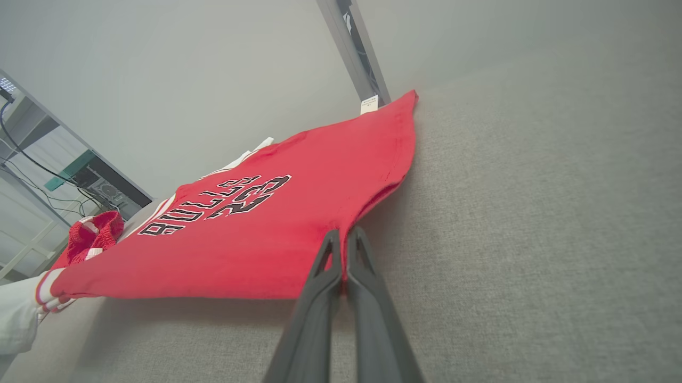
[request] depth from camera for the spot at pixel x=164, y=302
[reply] 271 mm
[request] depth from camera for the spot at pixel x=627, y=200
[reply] 137 mm
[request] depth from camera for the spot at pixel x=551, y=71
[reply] 247 mm
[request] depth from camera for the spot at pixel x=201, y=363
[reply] 197 mm
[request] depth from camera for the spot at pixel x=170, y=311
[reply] 256 mm
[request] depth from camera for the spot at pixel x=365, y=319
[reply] 65 mm
